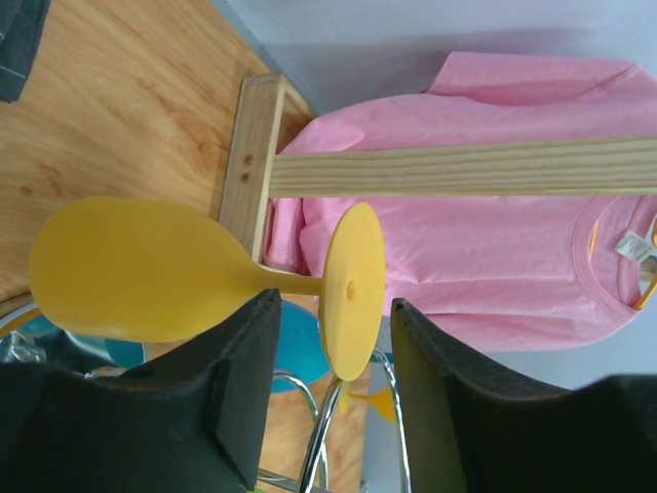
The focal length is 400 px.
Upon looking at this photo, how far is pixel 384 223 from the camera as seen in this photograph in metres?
0.604

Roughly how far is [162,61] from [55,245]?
243 millimetres

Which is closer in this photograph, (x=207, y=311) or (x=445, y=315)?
(x=207, y=311)

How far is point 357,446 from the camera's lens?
926mm

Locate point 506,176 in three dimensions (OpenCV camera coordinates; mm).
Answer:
(153, -66, 356)

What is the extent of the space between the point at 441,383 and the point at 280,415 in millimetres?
574

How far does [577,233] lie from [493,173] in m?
0.244

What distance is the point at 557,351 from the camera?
0.889 m

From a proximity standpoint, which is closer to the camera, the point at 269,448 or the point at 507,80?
the point at 507,80

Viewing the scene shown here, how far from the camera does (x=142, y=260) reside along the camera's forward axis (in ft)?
0.615

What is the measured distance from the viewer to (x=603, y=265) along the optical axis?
0.538 meters

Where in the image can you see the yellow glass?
(133,269)

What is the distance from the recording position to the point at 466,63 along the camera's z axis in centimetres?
48.3

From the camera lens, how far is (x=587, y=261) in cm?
53.1

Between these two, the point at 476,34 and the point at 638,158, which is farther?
the point at 476,34

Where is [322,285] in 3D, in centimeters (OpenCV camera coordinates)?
(-0.4, 1.2, 14.0)

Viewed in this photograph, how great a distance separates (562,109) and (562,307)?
0.270m

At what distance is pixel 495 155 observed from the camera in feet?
1.190
